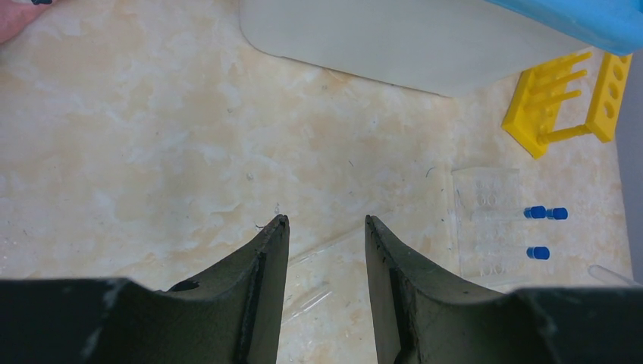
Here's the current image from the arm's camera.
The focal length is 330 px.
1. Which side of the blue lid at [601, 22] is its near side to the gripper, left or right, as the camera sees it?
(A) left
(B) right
(A) left
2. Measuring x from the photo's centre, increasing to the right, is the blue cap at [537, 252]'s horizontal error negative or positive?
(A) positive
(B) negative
(A) positive
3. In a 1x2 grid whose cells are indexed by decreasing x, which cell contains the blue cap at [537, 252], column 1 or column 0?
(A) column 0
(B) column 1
(A) column 0
